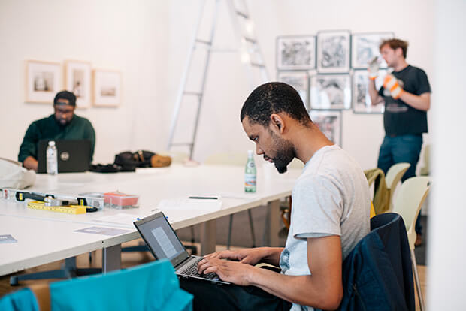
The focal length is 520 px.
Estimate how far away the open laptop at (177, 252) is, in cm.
174.6
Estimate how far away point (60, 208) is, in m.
2.223
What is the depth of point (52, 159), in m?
3.508
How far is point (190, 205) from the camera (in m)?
2.393
